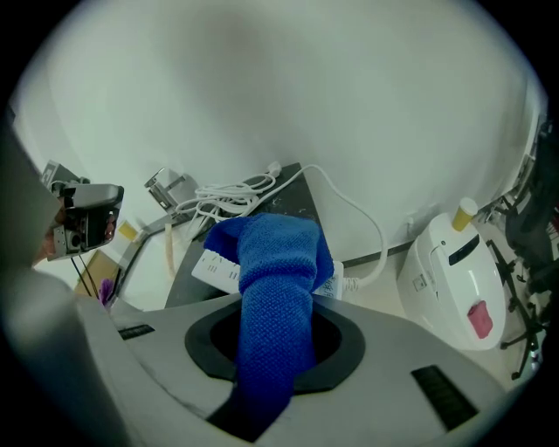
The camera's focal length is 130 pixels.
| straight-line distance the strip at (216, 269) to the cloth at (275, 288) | 6 in. |
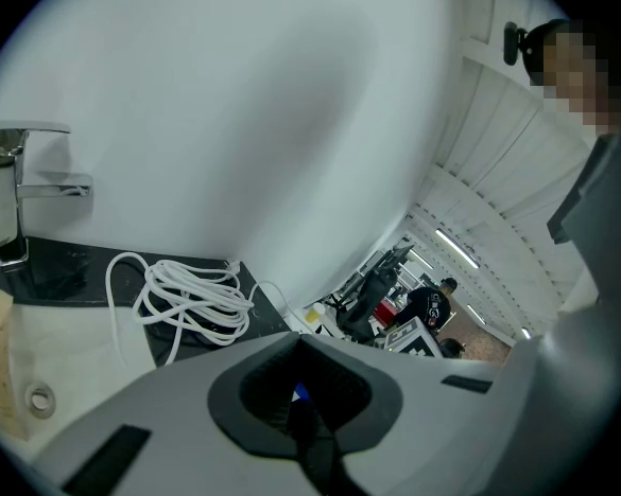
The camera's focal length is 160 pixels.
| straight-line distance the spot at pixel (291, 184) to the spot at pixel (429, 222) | 219 in. |
